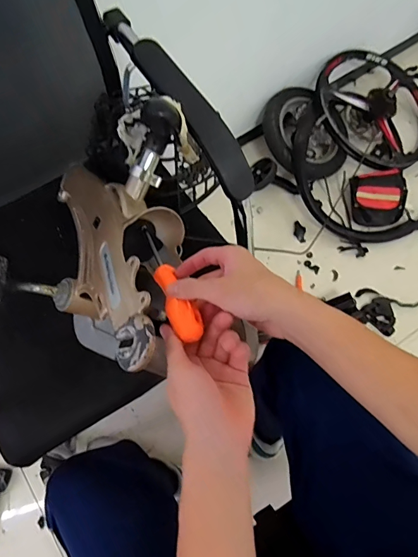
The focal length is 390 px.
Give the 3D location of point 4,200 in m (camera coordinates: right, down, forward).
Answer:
(-0.425, -0.159, 0.820)

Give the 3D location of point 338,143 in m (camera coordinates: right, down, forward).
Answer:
(0.383, -0.397, 1.223)

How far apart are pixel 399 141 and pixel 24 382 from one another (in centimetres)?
129.6

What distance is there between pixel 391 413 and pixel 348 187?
1047 millimetres

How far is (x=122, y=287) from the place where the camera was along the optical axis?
0.406 metres

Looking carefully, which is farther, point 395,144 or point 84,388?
point 395,144

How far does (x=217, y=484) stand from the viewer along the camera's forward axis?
30.2cm

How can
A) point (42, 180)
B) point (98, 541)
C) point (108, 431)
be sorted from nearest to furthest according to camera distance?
1. point (98, 541)
2. point (42, 180)
3. point (108, 431)

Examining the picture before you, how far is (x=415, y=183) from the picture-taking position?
124.4 cm

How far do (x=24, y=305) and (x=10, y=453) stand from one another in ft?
0.742

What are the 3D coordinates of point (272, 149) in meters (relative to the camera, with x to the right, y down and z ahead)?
(0.188, -0.379, 1.209)

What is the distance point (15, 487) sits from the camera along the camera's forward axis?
91.7 centimetres

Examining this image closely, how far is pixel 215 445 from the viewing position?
1.023ft

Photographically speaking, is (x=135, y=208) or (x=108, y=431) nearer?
(x=135, y=208)

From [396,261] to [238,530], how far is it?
3.424 feet

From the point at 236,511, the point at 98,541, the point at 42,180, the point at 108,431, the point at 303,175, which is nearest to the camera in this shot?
the point at 236,511

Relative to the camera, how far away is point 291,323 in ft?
1.140

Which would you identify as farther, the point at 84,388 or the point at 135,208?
the point at 84,388

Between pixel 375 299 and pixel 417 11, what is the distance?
92.7cm

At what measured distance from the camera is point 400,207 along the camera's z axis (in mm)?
1186

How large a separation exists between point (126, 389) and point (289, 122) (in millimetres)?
1065

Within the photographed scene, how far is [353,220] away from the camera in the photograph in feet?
4.011

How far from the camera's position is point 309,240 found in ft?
3.934
